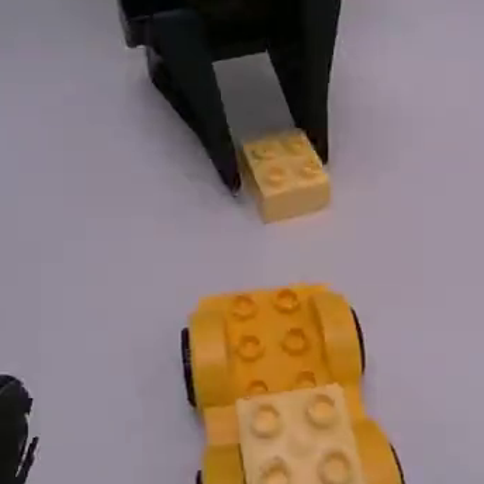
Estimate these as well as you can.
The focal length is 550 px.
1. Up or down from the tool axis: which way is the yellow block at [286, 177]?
down
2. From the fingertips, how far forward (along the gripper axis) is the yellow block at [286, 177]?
~0.157 metres
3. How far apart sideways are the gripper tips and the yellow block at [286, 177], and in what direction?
0.003 metres left
